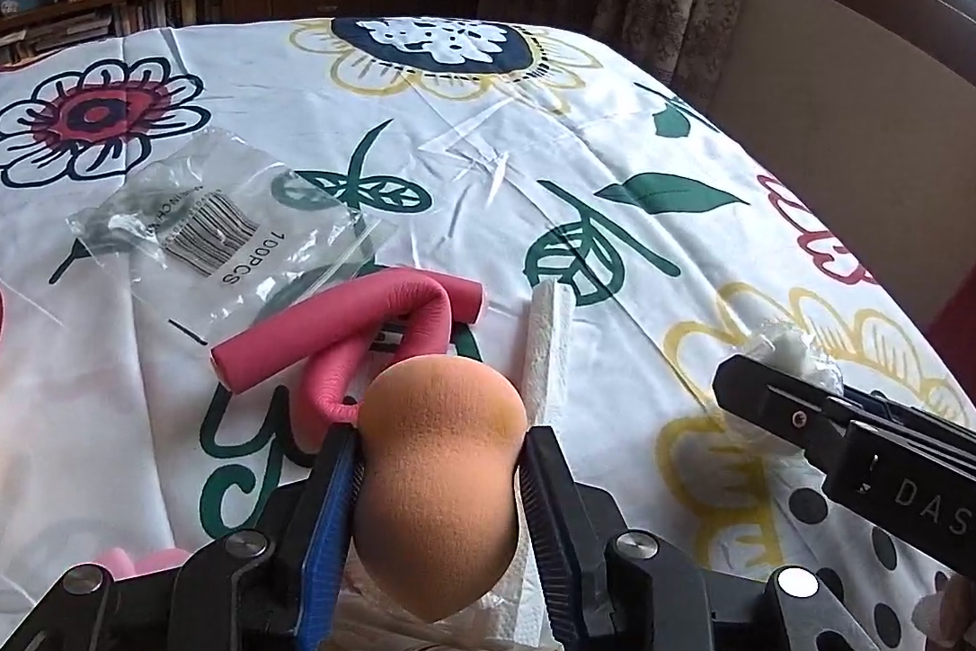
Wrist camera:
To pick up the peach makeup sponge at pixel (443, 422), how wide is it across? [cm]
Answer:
2.8 cm
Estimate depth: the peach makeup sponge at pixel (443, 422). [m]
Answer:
0.104 m
